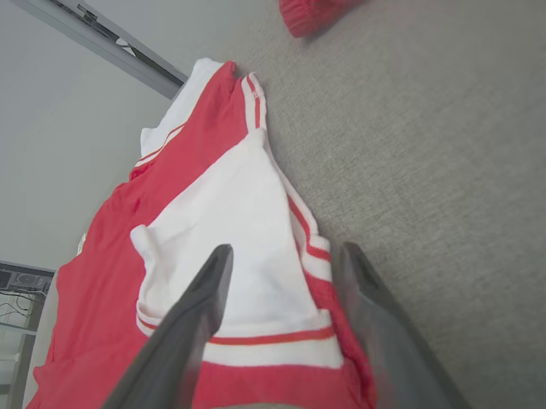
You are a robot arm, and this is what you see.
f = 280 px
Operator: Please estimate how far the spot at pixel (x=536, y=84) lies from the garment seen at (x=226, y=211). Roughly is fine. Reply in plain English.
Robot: Estimated: 5 inches.
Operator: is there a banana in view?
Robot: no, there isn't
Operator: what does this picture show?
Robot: a gripper's two dark fingers reaching over red and white fabric with striped trim, lying on a grey surface.
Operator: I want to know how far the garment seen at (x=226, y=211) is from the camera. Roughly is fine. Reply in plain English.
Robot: Depth: 6 inches.
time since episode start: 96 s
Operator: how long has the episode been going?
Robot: 96 s
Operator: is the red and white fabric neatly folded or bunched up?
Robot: bunched up
